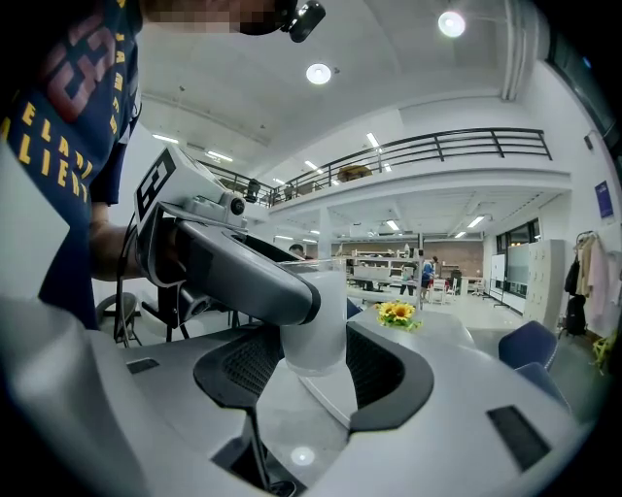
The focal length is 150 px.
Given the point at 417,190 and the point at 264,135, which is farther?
the point at 264,135

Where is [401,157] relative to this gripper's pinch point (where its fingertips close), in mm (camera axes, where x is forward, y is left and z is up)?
(2479, -1959, 2075)

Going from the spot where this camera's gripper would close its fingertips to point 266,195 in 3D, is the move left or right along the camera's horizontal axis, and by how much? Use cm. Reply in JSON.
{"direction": "left", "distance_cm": 171.9}

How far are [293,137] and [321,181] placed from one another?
217.3 centimetres

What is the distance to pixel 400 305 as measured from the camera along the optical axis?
0.58 meters

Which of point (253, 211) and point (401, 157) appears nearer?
point (401, 157)

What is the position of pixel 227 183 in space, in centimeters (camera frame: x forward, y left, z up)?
(421.5, 278.6, 220.1)

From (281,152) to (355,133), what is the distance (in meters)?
2.89

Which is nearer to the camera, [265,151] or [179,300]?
[179,300]

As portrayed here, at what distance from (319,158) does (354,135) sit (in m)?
1.95

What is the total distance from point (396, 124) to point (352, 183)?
3129 mm

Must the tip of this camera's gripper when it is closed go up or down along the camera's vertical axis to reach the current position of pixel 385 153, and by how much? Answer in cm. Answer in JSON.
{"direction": "up", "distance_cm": 221.6}

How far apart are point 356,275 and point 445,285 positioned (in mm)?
3559

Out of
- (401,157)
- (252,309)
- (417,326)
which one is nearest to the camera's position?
(252,309)

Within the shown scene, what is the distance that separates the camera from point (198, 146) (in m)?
4.59

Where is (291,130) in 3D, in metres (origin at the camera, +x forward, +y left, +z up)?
(4.175, 0.724, 4.116)

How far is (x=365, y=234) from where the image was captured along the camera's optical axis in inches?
115.68

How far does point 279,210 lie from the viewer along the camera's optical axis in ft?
15.18

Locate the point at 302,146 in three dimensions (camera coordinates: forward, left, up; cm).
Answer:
(456.6, 33.7, 371.9)

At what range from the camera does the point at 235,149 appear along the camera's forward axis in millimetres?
5293

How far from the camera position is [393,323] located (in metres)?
0.55

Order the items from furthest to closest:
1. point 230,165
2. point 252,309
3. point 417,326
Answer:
1. point 230,165
2. point 417,326
3. point 252,309

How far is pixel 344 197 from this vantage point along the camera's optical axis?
10.333 feet

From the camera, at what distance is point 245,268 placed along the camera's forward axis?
124mm

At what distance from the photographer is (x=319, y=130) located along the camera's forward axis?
3.87 m

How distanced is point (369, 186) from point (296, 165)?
506.3 cm

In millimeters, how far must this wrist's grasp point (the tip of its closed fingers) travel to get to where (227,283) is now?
76
